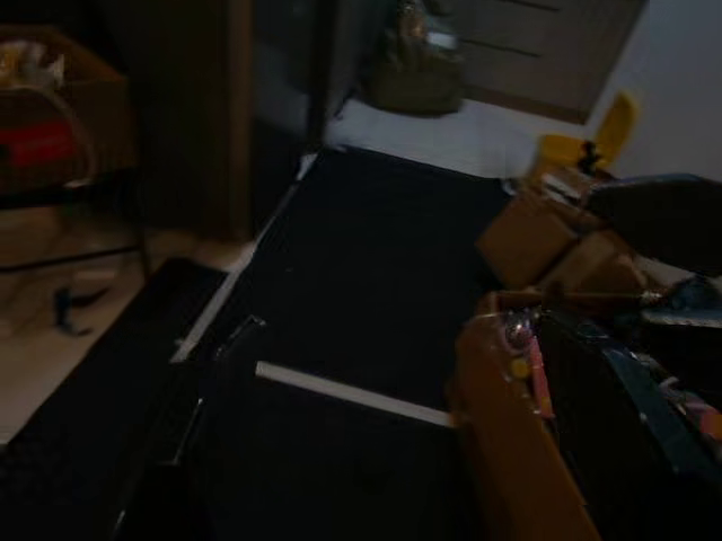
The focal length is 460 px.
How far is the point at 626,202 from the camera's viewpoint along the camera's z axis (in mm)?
152

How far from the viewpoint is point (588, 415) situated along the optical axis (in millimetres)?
83

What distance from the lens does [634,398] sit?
0.07 metres

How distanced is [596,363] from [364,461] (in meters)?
0.88

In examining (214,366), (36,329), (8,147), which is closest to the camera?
(214,366)

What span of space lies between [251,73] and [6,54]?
0.43 meters

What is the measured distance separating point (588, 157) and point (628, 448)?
1397 millimetres

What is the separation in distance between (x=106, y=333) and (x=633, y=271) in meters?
1.20

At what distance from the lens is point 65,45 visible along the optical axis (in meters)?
0.90

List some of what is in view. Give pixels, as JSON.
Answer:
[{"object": "yellow bin", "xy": [575, 153]}]

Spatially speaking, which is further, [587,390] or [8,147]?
[8,147]

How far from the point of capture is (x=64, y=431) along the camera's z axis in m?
0.84

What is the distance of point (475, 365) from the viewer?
84.4 cm

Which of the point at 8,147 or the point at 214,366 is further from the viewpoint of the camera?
the point at 8,147

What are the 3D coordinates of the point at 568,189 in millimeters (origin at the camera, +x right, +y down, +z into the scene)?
(543, -209, 1227)

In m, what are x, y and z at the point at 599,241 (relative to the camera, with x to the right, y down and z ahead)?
(0.558, -0.062, 1.088)

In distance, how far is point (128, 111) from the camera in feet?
2.72

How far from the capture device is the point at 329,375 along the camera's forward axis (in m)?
1.02
